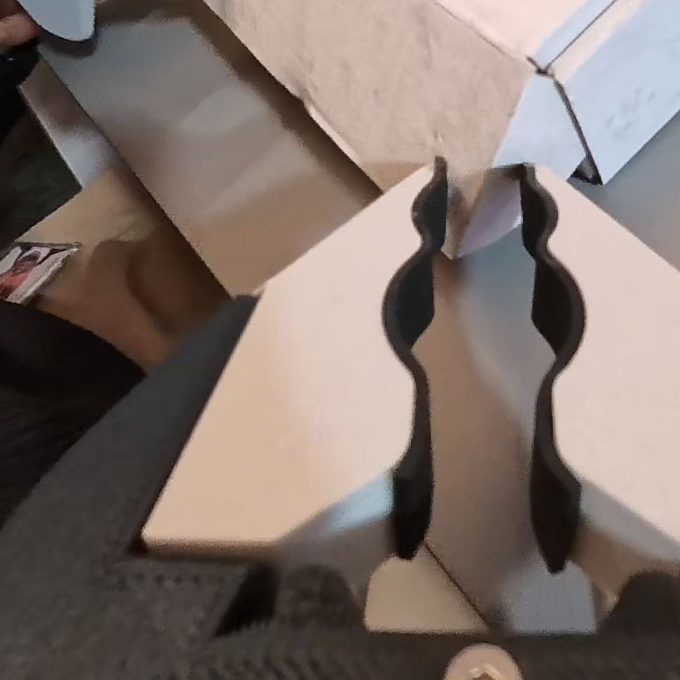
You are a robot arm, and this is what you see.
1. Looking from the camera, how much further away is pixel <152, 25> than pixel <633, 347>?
About 20.1 cm.
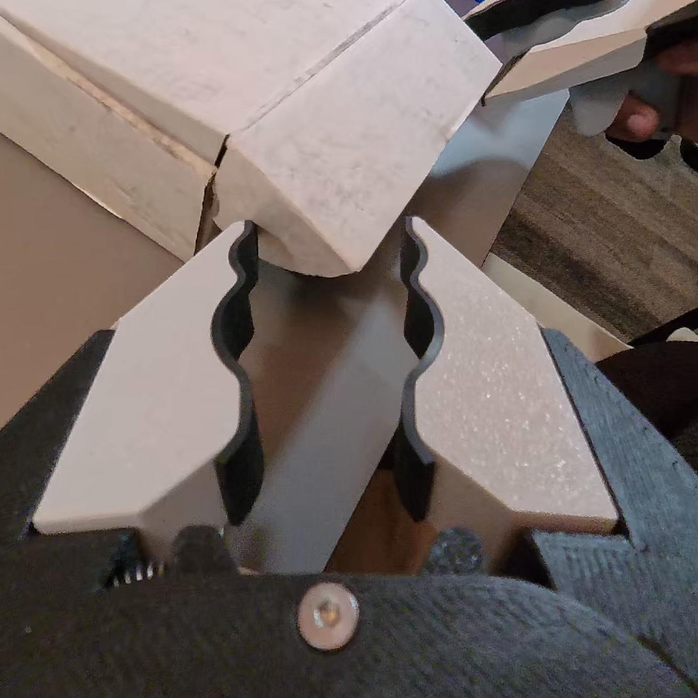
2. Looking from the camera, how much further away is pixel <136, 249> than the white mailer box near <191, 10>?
About 2.8 cm.
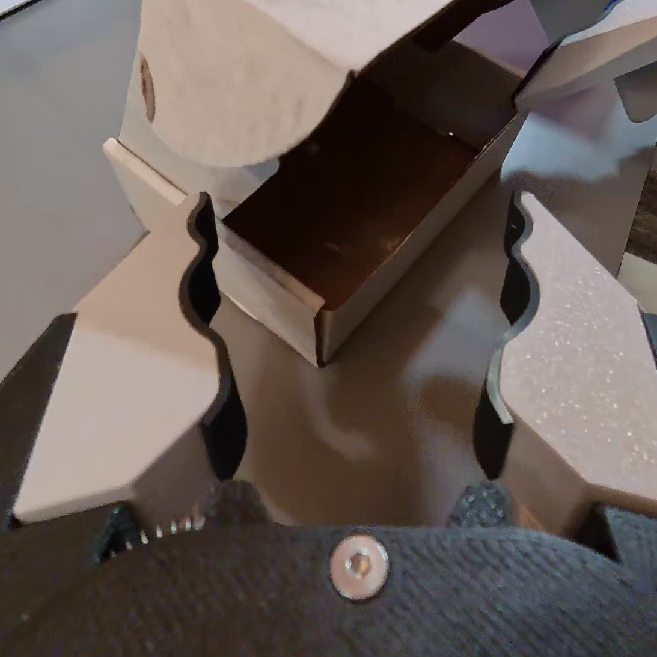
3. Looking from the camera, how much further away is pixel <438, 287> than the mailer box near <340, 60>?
About 14.2 cm.
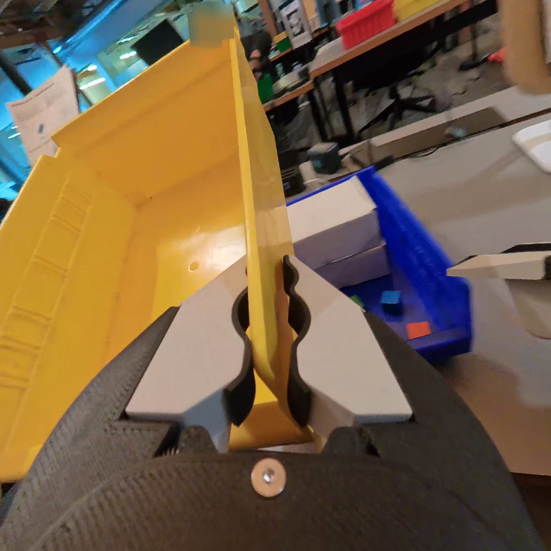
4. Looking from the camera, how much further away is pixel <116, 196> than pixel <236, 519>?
About 27.9 cm.
